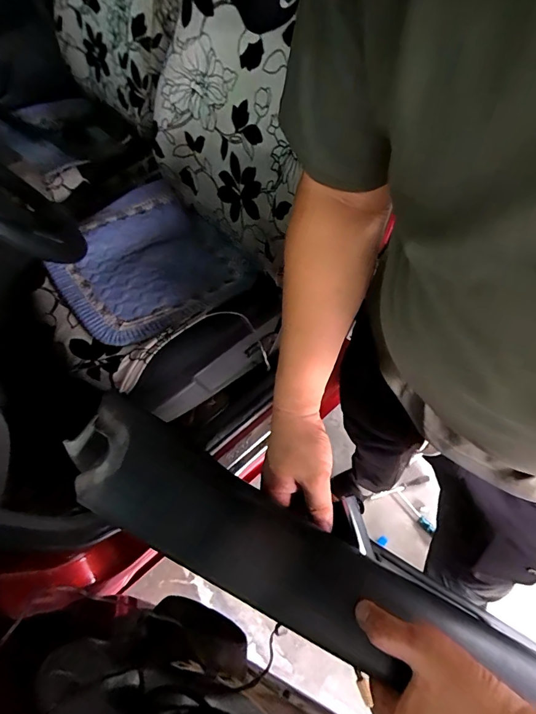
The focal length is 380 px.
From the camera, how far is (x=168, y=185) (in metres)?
1.022

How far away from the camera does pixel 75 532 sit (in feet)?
2.575

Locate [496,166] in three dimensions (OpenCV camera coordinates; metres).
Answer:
(0.104, -0.086, 0.174)

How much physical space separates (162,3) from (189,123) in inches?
14.90

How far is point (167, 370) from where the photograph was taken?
0.812m

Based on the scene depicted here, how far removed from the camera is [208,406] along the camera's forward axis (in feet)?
3.335

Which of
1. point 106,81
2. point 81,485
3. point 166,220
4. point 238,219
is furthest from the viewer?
point 106,81

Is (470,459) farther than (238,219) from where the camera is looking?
No

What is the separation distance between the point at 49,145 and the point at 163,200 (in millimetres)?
630

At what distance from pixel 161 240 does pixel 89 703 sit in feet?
3.039

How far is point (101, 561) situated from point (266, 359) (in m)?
0.591

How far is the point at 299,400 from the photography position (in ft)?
1.290

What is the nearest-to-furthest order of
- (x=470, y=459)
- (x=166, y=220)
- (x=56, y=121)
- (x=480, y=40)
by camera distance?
(x=480, y=40) → (x=470, y=459) → (x=166, y=220) → (x=56, y=121)

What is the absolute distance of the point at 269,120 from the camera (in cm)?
75.9

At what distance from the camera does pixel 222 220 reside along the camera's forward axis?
3.226 ft

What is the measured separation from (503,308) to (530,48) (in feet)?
0.402

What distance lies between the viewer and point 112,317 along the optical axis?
2.843ft

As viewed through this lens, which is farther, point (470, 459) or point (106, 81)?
point (106, 81)

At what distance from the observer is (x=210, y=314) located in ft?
2.851

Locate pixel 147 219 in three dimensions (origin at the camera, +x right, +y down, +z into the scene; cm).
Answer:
(-32.6, -37.3, 103.7)

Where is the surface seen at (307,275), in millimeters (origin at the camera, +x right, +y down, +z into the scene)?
(39, -81, 383)

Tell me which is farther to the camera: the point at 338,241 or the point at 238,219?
the point at 238,219

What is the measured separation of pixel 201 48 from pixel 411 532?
133.5cm
